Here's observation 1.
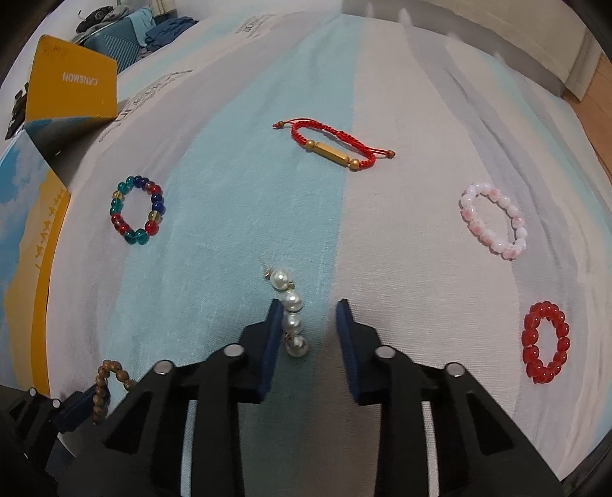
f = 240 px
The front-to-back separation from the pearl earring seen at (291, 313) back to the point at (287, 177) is 4.2 cm.
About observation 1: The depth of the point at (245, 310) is 12.3 cm.
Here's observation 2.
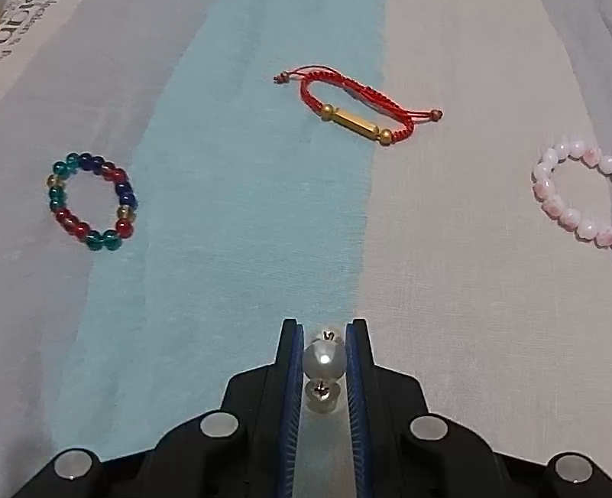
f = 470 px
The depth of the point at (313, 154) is 26.8 cm.
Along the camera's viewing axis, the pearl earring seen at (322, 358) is 13.3 cm out.
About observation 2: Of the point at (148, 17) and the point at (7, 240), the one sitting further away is the point at (148, 17).
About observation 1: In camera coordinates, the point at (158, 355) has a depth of 10.8 cm.
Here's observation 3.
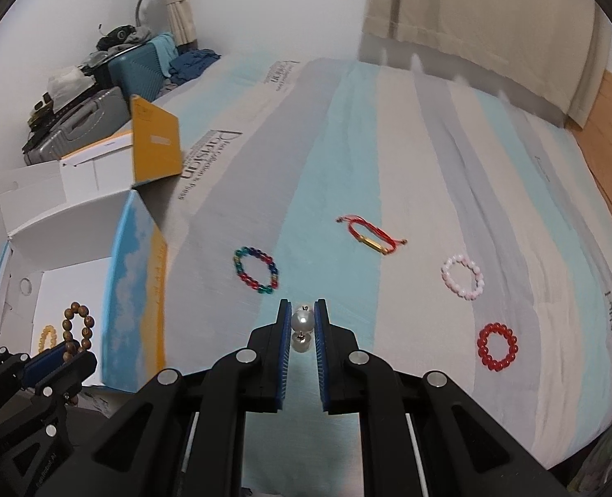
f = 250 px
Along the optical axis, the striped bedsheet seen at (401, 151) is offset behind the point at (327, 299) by 21.4 cm.
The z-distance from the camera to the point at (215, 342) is 27.4 cm.
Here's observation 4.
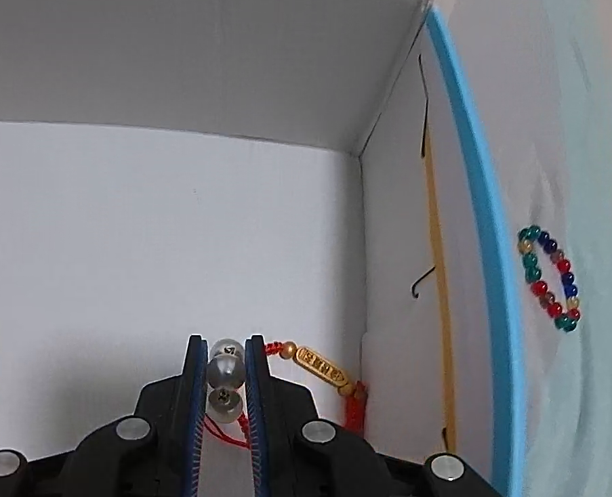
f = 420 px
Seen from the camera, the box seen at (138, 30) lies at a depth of 17.3 cm.
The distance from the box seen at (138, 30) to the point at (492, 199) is 17.3 cm.
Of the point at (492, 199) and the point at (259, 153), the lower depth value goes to the point at (492, 199).
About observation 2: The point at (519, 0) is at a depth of 35.7 cm.
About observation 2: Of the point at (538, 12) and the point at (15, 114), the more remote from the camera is the point at (538, 12).
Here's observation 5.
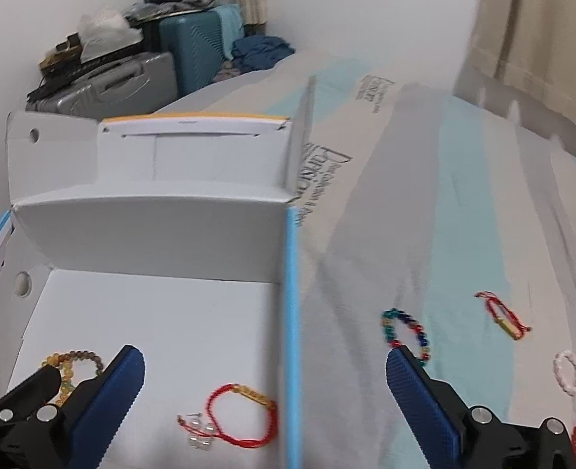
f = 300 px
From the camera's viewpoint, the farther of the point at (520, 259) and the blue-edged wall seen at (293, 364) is the point at (520, 259).
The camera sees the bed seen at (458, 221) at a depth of 48.5 cm.
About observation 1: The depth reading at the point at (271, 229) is 14.6 cm.
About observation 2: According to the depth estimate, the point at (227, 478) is 7.3 cm from the camera.
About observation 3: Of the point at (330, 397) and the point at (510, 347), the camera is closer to the point at (330, 397).
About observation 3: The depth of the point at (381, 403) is 5.8 cm.
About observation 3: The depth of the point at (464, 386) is 23.7 cm.
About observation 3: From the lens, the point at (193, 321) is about 28.8 cm away.
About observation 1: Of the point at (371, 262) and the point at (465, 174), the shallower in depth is the point at (371, 262).
